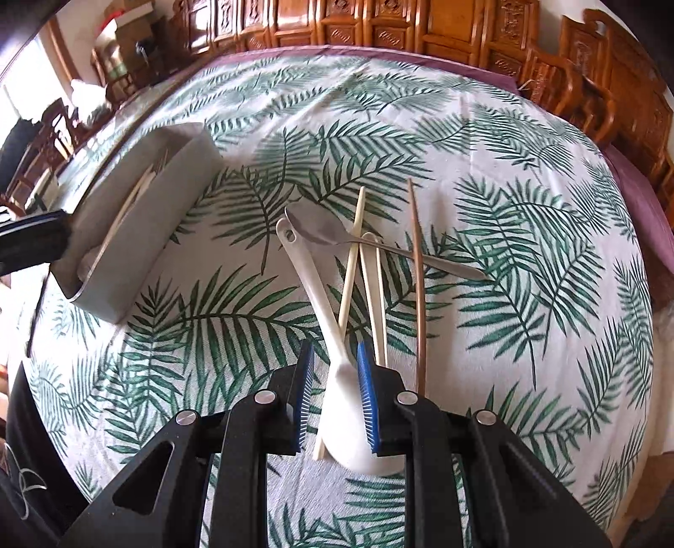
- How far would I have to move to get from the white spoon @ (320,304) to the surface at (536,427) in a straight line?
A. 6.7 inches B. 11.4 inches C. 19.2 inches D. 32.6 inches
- A. 6.7 inches
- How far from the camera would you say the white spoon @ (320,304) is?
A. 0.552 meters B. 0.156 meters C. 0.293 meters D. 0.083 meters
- B. 0.156 meters
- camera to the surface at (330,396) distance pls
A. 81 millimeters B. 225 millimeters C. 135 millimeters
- C. 135 millimeters
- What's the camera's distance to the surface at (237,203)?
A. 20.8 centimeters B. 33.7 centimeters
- A. 20.8 centimeters
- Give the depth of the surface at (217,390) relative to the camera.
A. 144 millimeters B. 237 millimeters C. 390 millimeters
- A. 144 millimeters
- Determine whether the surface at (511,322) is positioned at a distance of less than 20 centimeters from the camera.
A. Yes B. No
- A. Yes
